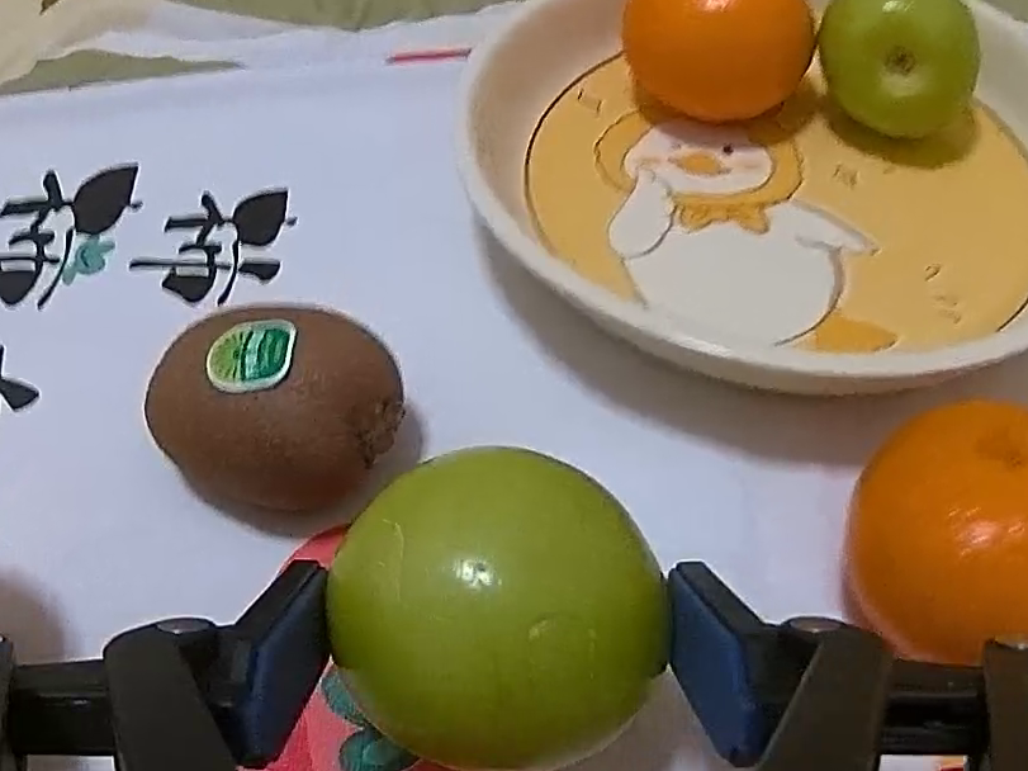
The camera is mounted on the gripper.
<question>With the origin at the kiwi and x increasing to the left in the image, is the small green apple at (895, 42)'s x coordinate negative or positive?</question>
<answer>negative</answer>
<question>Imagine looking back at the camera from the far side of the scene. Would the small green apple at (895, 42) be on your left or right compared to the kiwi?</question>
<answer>left</answer>
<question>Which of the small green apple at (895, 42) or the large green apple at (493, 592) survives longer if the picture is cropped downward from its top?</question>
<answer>the large green apple</answer>
